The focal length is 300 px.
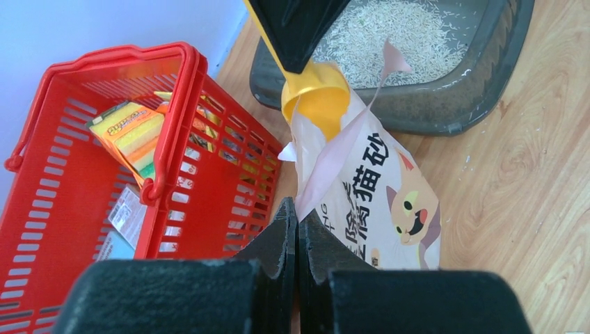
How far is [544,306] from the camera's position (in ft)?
0.998

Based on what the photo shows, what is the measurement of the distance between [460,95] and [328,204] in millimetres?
212

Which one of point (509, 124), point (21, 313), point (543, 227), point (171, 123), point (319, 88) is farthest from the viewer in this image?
point (21, 313)

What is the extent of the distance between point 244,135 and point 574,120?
1.240 feet

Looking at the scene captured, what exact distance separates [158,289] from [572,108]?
444mm

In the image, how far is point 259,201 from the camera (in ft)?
1.440

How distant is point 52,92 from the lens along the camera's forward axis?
1.417 feet

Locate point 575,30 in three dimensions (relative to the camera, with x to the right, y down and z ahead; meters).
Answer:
(0.319, -0.162, 0.346)

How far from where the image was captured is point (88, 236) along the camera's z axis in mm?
483

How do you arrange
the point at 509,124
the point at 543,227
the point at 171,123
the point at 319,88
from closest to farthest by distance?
1. the point at 319,88
2. the point at 171,123
3. the point at 543,227
4. the point at 509,124

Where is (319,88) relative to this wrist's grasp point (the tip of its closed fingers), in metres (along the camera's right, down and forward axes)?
(0.015, -0.077, 0.070)

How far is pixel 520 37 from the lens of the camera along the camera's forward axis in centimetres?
31.2

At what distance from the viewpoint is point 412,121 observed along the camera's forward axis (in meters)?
0.337

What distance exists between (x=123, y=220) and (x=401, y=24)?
1.728ft

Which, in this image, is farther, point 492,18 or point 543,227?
point 543,227

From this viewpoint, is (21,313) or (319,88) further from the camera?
(21,313)

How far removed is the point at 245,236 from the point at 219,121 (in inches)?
6.43

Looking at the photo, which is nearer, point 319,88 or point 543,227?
point 319,88

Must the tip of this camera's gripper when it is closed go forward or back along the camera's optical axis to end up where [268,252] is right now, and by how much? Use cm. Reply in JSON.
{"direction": "back", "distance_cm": 6.5}

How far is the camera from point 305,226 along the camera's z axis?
0.109 meters

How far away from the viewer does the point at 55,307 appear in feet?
1.489

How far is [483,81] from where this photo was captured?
0.298 m

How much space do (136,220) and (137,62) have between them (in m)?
0.251

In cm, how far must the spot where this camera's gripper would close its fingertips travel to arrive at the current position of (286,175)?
33.8

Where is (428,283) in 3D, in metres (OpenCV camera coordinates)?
(0.014, 0.013, 0.033)

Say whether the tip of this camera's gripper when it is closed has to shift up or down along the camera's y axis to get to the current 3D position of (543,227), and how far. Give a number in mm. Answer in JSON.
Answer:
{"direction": "down", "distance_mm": 45}

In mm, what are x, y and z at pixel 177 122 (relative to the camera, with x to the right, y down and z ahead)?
(-112, -43, 273)
